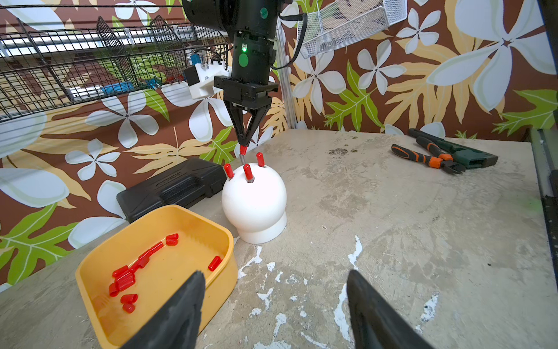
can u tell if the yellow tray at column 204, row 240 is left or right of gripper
left
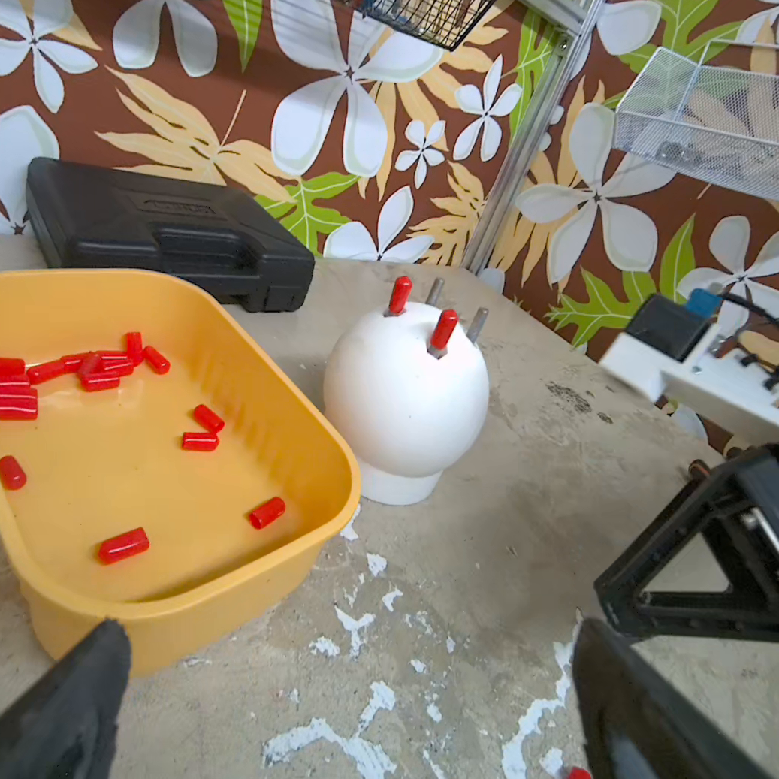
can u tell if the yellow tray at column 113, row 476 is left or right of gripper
left
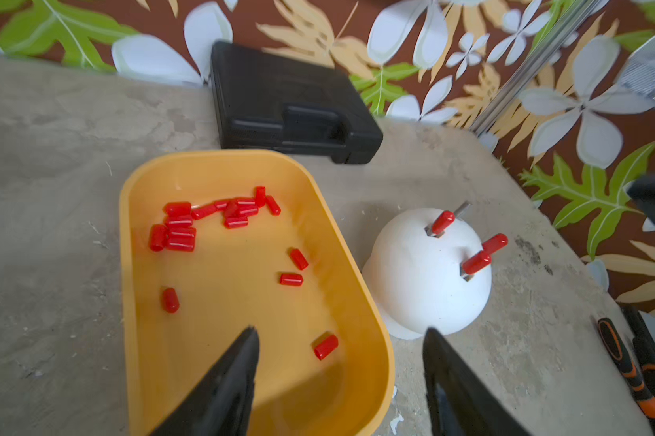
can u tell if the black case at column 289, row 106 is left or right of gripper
left
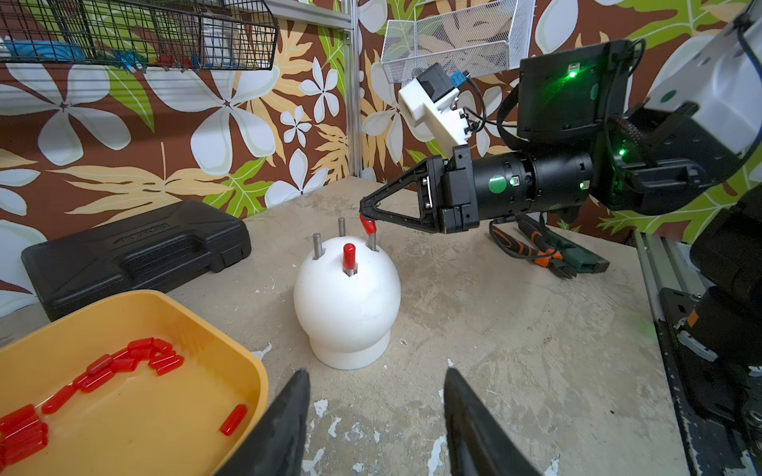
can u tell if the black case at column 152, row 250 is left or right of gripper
left
